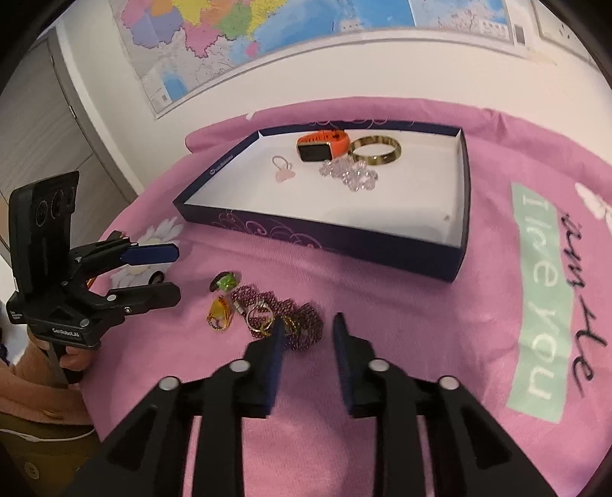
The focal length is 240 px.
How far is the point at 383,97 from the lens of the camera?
0.26 meters

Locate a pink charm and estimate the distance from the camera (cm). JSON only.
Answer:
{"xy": [283, 173], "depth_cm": 25.5}

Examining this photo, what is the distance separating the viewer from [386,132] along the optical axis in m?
0.23

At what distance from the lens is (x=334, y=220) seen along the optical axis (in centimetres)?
18.6

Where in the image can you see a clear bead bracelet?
(350, 174)

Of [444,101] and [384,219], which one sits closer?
[384,219]

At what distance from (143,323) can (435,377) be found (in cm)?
23.5

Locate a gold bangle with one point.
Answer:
(376, 151)

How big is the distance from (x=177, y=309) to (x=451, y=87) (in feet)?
1.34

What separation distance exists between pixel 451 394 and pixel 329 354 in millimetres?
75

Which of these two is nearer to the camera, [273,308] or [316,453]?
[316,453]

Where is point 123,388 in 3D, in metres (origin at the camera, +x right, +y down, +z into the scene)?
(-0.161, 0.109, 0.136)

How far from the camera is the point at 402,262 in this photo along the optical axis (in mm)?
135

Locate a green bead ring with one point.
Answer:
(226,282)

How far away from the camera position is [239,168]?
1.004 feet

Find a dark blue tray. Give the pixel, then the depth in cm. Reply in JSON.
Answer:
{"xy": [344, 237], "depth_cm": 14.4}

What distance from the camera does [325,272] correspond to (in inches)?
6.21

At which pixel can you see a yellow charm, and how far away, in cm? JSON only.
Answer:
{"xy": [219, 314], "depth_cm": 15.2}

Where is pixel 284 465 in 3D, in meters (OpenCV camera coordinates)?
(-0.012, 0.103, 0.087)

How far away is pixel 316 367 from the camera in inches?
4.70

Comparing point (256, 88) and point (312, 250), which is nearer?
point (312, 250)

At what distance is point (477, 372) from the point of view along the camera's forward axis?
0.289 ft

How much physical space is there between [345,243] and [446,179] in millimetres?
128
